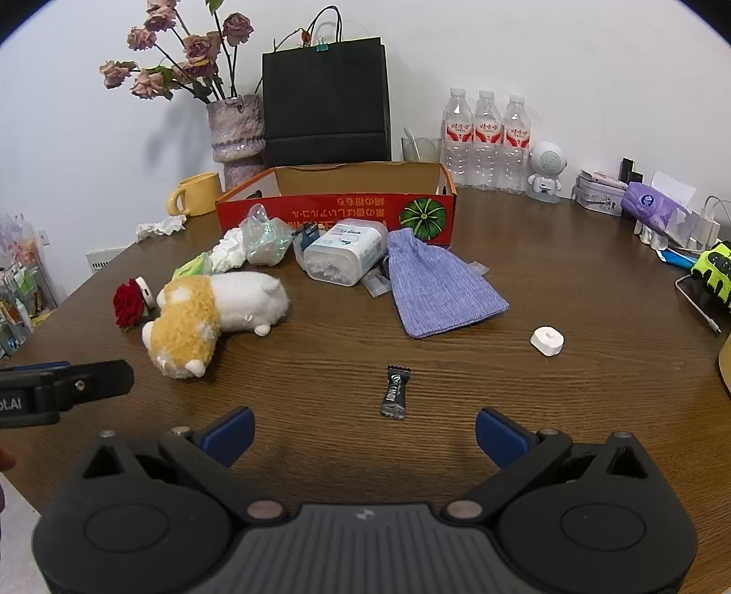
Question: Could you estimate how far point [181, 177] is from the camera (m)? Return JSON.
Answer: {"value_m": 0.811}

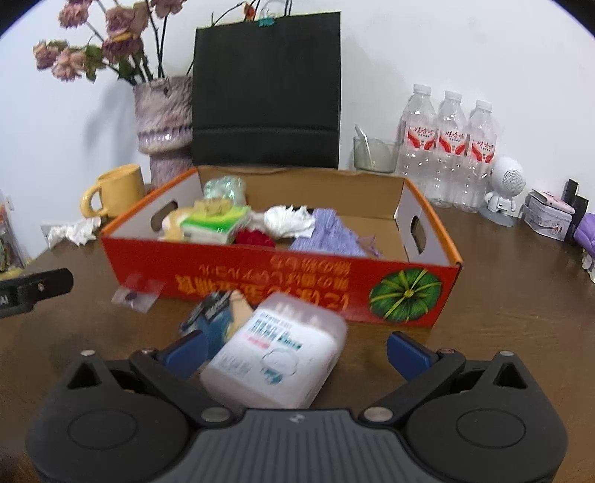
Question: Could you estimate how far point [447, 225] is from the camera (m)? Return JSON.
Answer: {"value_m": 0.416}

